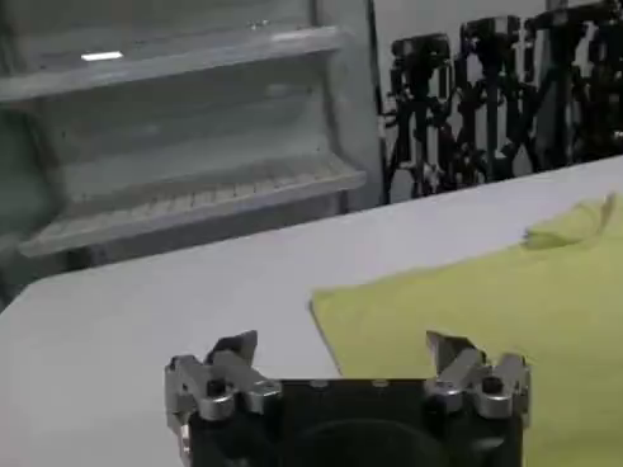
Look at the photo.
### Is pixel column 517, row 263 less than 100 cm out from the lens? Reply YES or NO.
YES

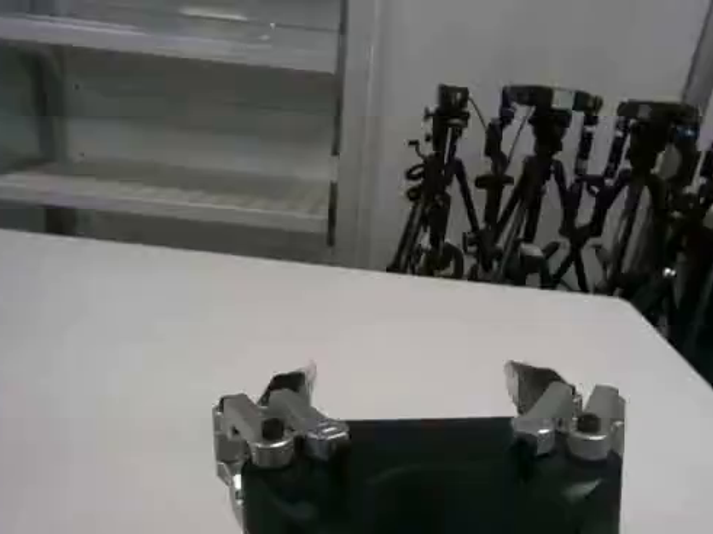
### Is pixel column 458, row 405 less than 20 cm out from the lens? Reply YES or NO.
NO

